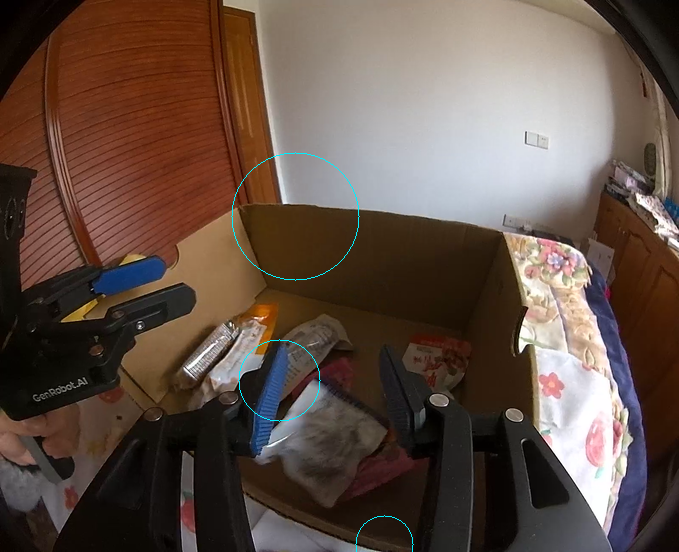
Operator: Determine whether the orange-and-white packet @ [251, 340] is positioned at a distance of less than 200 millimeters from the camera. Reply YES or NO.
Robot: NO
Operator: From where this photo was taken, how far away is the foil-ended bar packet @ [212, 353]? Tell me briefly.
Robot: The foil-ended bar packet @ [212, 353] sits about 228 millimeters away.
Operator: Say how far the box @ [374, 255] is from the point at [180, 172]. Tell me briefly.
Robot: I'd say 826 millimeters.
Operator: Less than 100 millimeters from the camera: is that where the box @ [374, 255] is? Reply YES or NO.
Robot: NO
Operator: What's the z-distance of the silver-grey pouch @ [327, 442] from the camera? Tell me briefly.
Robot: Close to 166 millimeters.
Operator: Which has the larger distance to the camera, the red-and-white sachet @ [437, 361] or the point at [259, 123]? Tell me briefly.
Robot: The point at [259, 123], I'd say.
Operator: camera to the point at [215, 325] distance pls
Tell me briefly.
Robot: The camera is 285 millimeters from the point at [215, 325].
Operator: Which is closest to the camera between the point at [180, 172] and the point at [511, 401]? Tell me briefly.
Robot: Looks like the point at [511, 401].
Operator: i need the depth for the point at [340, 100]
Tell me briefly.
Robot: Roughly 1507 millimeters.
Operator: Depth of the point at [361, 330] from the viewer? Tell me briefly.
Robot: 283 millimeters, roughly.
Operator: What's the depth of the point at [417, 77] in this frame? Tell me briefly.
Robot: The camera is 1207 millimeters from the point at [417, 77].
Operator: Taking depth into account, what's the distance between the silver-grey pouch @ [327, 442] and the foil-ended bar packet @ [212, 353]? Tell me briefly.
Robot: Best guess: 137 millimeters.
